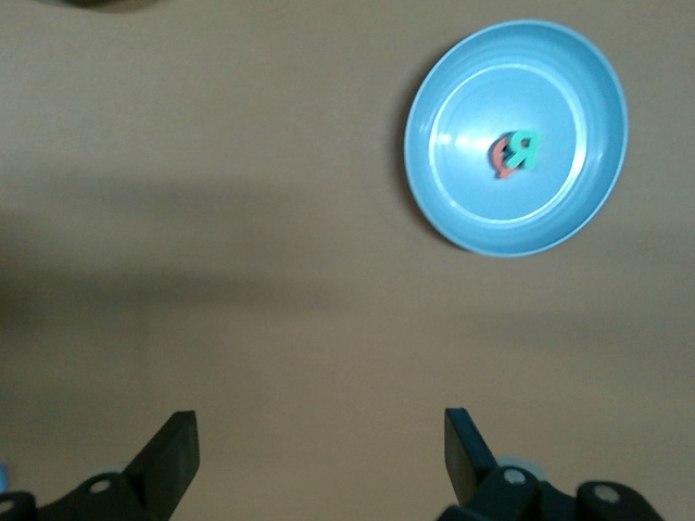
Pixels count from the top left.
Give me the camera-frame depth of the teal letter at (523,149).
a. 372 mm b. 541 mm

a

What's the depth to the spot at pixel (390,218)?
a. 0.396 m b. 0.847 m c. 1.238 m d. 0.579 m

a

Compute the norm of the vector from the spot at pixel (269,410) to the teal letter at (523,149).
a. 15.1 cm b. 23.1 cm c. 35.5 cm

c

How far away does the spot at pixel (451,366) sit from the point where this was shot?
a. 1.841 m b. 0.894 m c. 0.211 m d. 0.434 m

d

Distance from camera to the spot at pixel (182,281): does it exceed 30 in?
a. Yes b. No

b

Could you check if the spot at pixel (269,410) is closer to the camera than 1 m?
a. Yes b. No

a

